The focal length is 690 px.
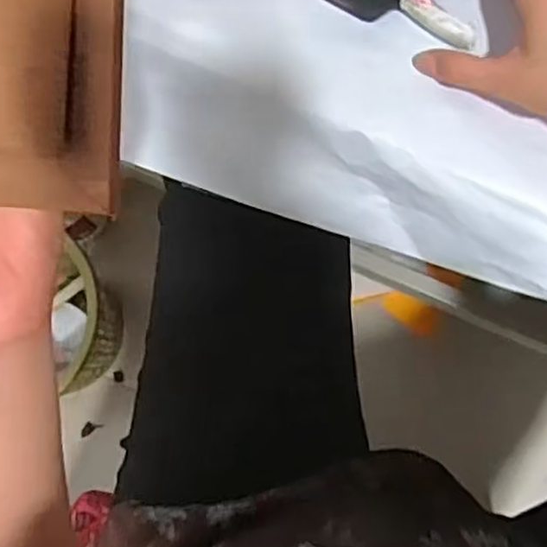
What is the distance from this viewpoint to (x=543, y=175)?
40.4cm

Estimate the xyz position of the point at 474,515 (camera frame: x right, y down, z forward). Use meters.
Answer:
(0.142, 0.169, 0.495)

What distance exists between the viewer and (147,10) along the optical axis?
447mm

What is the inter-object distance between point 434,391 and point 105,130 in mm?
985

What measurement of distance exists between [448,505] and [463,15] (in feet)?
1.105

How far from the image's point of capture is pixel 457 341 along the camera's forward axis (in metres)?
1.089

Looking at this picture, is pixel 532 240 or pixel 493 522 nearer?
pixel 532 240

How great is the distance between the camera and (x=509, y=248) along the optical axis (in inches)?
17.08

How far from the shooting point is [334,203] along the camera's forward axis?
0.465m

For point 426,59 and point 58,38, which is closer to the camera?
point 58,38

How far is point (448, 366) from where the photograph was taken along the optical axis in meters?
1.096

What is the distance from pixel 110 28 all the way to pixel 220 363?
16.73 inches

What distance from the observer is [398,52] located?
0.425 metres

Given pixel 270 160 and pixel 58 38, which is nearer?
pixel 58 38

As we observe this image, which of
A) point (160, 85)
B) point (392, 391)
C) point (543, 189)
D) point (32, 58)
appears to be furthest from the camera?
point (392, 391)

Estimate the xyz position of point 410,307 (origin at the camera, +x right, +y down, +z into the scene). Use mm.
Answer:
(220, 53, 1103)

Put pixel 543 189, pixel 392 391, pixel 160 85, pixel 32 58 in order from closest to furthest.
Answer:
pixel 32 58, pixel 543 189, pixel 160 85, pixel 392 391

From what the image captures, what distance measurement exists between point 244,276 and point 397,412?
614 millimetres

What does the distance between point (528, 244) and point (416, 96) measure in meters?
0.117

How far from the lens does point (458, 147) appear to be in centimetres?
40.8

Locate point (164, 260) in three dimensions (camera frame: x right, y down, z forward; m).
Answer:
(-0.082, -0.011, 0.539)

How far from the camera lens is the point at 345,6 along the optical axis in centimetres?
43.3

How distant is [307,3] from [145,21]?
0.107 metres
